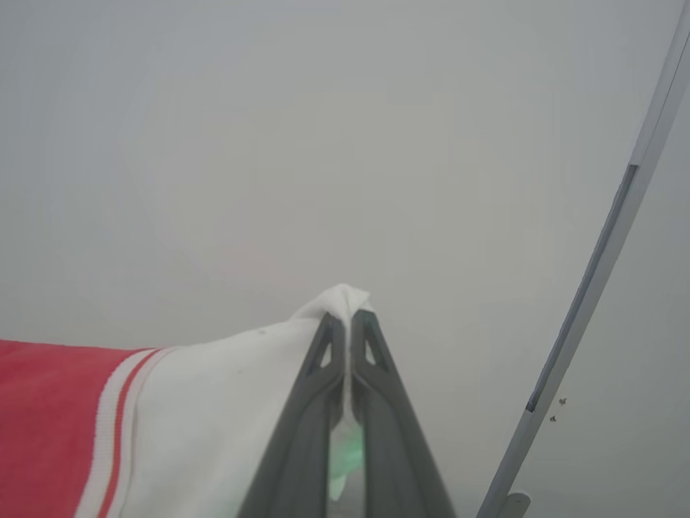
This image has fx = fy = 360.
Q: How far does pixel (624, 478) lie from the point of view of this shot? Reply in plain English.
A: In camera coordinates, pixel (624, 478) has a depth of 55.5 centimetres.
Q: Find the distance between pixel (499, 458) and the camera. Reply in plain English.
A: Measured from the camera, pixel (499, 458) is 55.0 centimetres away.
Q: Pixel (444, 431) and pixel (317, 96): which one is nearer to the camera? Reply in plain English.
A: In the comparison between pixel (444, 431) and pixel (317, 96), the closer to the camera is pixel (317, 96).
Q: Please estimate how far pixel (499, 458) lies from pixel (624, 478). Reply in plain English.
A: The direct distance between pixel (499, 458) and pixel (624, 478) works out to 21.1 centimetres.
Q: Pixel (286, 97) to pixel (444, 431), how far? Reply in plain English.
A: The estimated distance from pixel (444, 431) to pixel (286, 97) is 51.1 centimetres.
